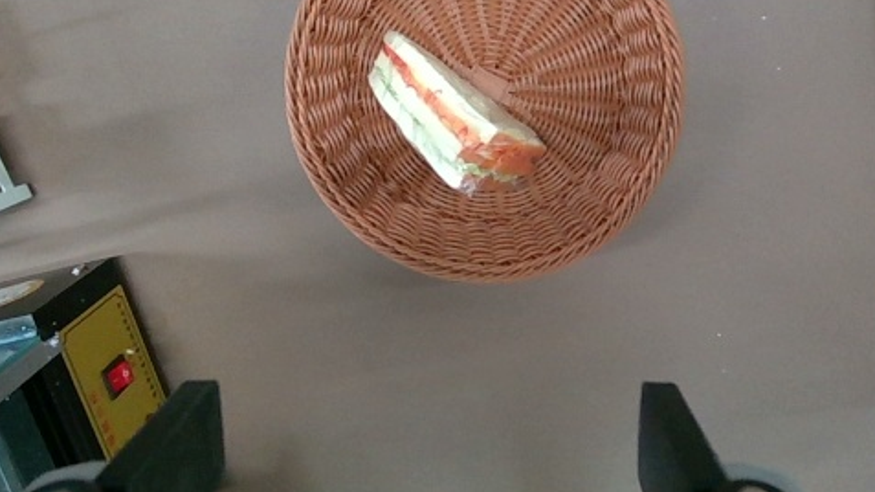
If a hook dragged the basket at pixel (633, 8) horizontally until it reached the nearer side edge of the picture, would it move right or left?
right
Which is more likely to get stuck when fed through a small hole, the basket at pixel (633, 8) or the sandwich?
the basket
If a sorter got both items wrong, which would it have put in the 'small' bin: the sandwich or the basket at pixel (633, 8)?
the basket
